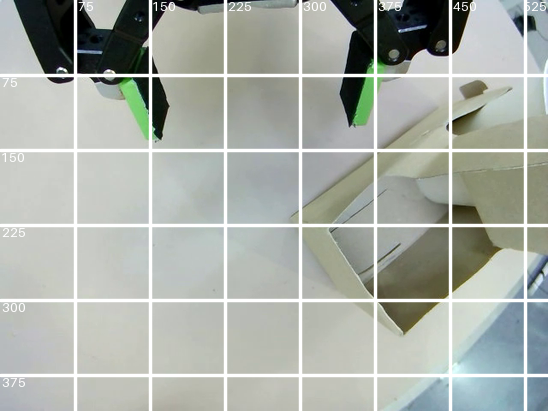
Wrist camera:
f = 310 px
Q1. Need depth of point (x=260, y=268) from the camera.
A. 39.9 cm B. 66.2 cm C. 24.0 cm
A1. C

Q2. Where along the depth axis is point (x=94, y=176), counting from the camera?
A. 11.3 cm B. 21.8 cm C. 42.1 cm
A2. B

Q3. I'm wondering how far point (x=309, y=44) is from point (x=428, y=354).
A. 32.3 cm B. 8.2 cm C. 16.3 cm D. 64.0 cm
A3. A

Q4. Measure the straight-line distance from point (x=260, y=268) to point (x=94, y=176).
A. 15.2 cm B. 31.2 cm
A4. A

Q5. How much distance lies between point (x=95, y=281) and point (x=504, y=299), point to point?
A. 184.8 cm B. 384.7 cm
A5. A

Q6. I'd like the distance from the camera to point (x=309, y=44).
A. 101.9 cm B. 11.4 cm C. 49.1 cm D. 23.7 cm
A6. D

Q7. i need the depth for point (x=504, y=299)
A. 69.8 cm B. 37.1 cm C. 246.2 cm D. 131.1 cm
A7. D

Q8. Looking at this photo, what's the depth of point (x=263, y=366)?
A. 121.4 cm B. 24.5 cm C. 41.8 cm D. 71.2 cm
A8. B

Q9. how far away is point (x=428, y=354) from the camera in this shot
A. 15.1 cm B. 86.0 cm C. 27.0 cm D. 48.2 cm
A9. C

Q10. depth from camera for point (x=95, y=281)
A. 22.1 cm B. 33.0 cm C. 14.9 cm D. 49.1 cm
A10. A

